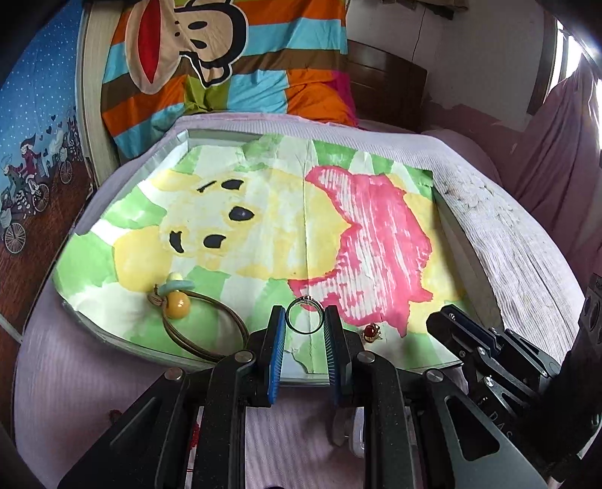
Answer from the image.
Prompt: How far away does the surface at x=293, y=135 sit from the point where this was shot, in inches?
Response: It's about 12 in away.

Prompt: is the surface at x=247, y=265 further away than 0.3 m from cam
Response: no

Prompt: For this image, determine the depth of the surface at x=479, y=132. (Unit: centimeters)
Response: 86 cm, roughly.

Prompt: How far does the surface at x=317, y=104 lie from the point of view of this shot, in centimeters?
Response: It's 90 cm away.

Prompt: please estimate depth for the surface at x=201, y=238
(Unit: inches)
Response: I'd estimate 7 in.

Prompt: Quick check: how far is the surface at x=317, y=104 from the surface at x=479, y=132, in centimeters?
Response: approx 90 cm

